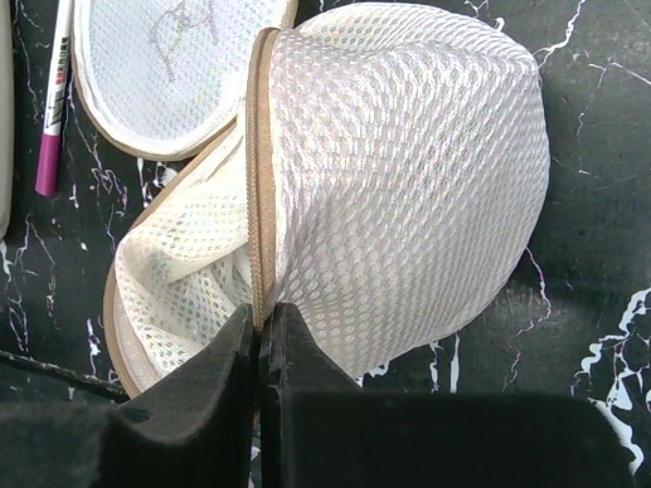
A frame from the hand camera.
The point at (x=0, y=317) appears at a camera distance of 42.6 cm.
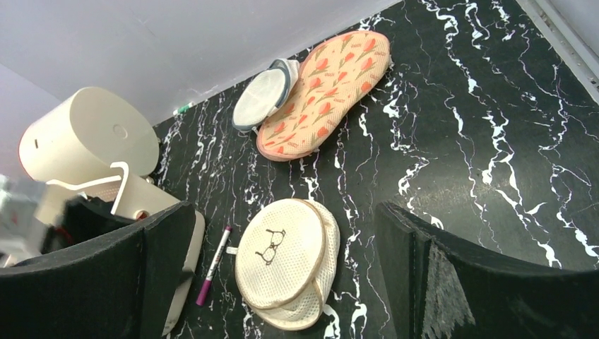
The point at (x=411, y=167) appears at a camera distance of 45.2 cm.
